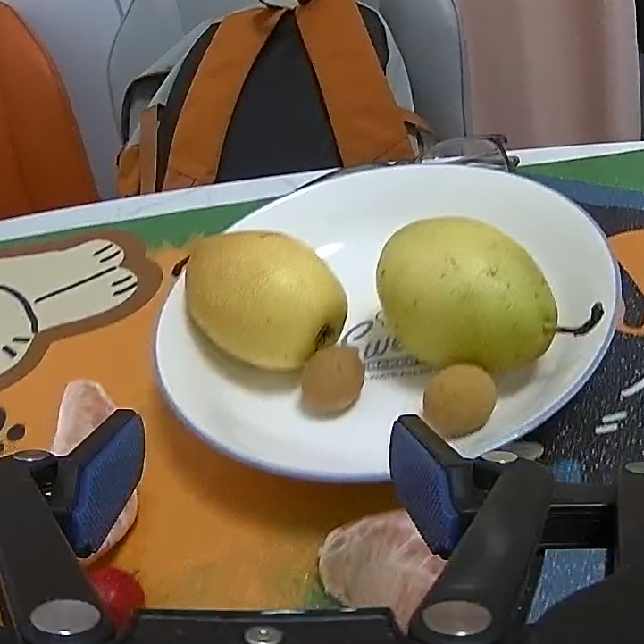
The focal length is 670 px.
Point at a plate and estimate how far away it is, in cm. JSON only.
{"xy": [246, 411], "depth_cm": 28.4}
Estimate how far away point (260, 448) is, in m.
0.245
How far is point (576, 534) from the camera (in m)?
0.083
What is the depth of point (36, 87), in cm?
100.5
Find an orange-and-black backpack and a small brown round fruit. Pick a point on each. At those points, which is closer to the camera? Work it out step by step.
Orange-and-black backpack: at (296, 80), depth ≈ 69.2 cm
Small brown round fruit: at (459, 399), depth ≈ 23.8 cm
Comparison: 23.8 < 69.2
Closer: small brown round fruit
